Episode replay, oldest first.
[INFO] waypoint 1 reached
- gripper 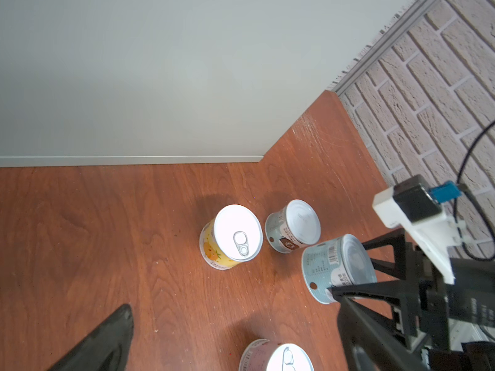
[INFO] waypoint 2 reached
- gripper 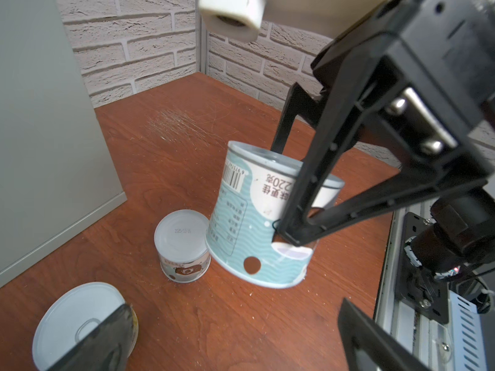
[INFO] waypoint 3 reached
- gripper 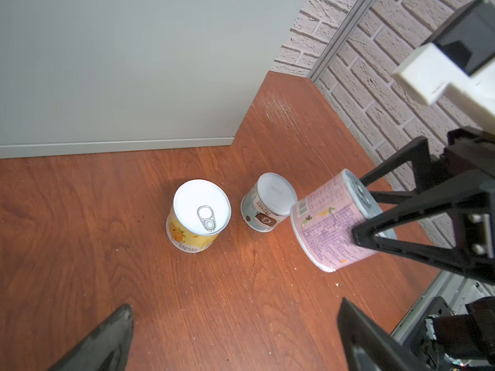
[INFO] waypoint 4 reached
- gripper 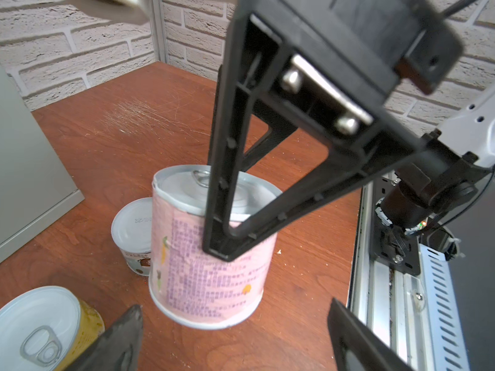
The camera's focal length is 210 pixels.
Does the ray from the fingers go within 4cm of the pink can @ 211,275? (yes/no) Yes
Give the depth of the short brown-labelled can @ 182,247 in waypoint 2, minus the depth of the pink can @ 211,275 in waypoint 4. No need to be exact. 17cm
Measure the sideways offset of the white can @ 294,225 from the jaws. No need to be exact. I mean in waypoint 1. Right by 10cm
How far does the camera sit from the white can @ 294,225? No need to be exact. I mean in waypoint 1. 34cm
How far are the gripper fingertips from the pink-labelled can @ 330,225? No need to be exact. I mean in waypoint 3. 12cm
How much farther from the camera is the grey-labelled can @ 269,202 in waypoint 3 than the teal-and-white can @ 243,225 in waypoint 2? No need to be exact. 20cm
